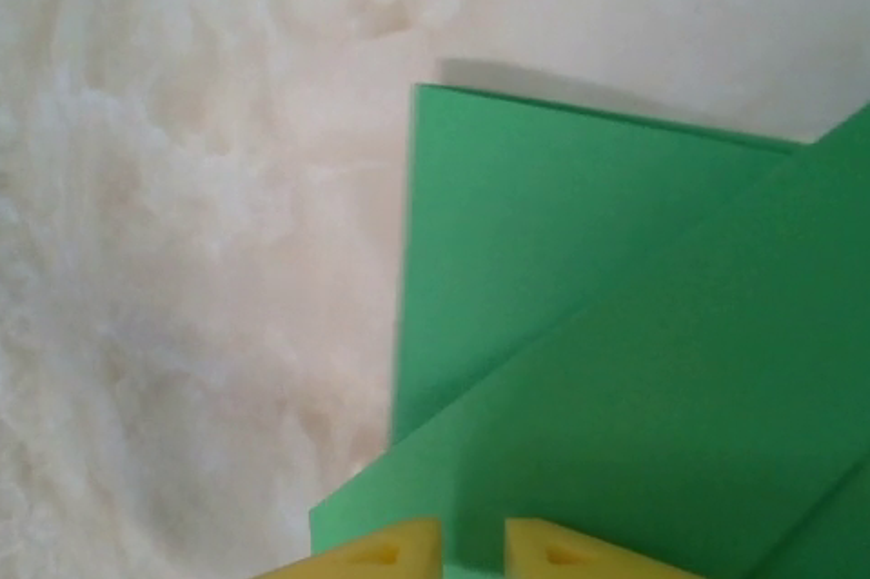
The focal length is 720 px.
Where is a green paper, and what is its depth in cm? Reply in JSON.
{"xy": [685, 418], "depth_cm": 7.9}
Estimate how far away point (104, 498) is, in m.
0.224
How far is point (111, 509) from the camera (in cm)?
22.0
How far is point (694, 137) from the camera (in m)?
0.079
